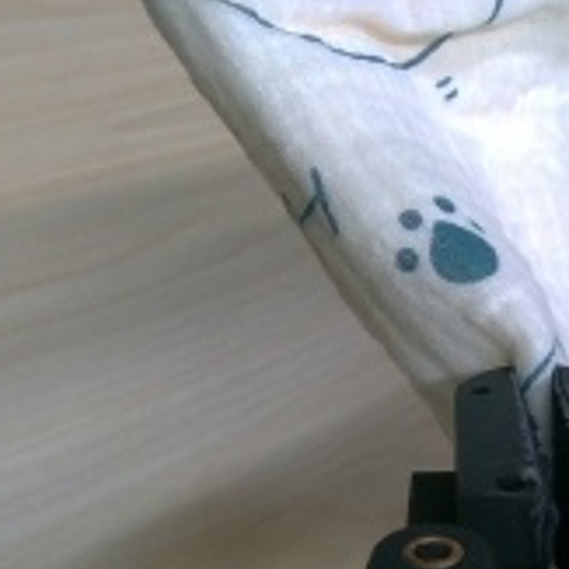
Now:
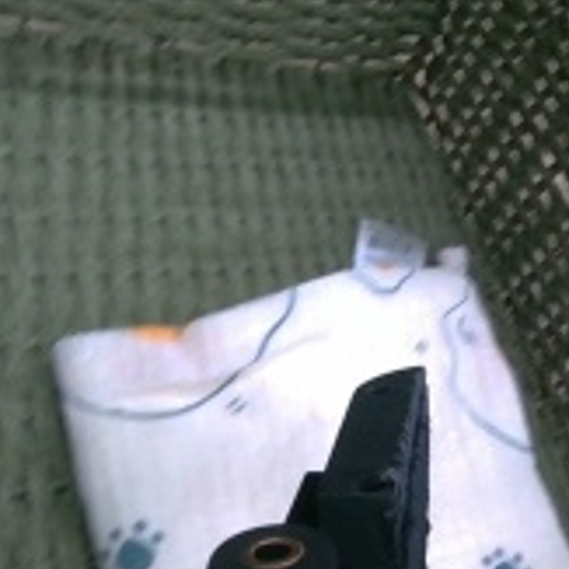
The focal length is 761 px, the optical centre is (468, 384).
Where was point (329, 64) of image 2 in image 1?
out of view
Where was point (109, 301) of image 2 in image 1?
out of view
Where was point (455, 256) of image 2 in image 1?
out of view
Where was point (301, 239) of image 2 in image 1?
out of view
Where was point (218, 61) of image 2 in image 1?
out of view
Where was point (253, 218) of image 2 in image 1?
out of view
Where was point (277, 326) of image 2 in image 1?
out of view
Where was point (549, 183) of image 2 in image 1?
out of view
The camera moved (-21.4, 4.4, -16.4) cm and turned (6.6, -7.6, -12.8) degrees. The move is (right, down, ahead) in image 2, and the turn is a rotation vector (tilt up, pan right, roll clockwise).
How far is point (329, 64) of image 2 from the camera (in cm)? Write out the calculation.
In image 1: out of view, so can't triangulate
Depth ≈ 36.6 cm
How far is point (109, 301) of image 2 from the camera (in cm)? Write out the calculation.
In image 1: out of view, so can't triangulate
Depth ≈ 26.3 cm
